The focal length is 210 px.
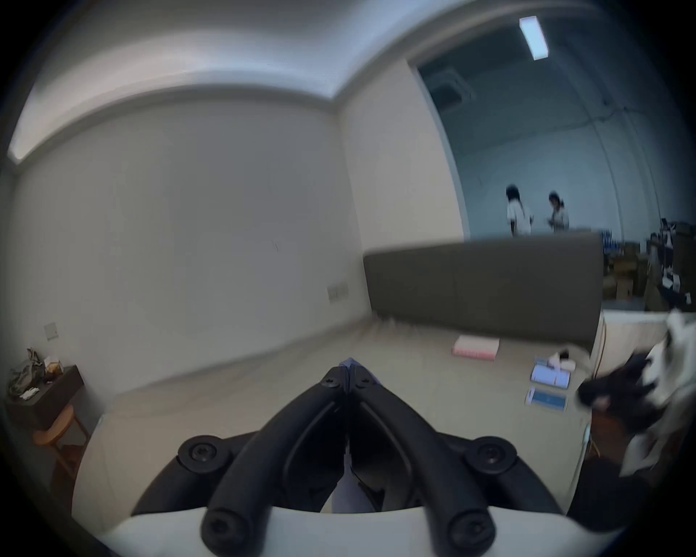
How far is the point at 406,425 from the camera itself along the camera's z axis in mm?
58

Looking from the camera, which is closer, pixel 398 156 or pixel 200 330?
pixel 200 330

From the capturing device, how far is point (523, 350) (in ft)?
2.174

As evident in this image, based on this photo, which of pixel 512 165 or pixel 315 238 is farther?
pixel 512 165

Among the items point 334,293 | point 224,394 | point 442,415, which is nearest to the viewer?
point 442,415

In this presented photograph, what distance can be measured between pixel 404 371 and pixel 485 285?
0.551m

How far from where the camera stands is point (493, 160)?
11.279ft

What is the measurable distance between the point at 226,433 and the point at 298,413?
2.535 ft

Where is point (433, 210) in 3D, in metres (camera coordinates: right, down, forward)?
(0.489, -0.392, 1.074)

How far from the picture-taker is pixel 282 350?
1.172 m

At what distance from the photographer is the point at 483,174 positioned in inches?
147.80

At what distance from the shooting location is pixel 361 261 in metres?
1.607

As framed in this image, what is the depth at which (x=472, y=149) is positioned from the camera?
373.4 centimetres

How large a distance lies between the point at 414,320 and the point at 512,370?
28.60 inches

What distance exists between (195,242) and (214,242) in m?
0.110

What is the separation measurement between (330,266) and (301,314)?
39.4 cm

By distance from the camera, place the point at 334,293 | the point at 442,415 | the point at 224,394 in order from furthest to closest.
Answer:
the point at 334,293 → the point at 224,394 → the point at 442,415

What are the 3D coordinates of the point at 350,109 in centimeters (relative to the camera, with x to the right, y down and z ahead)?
(2.0, -141.9, 133.8)

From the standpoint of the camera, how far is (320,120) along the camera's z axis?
138.6cm

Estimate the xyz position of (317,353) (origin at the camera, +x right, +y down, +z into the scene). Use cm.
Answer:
(-17.3, 41.2, 108.4)

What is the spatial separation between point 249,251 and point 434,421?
1217 mm

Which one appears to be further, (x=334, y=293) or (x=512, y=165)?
(x=512, y=165)

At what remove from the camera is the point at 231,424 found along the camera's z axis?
55.0 centimetres
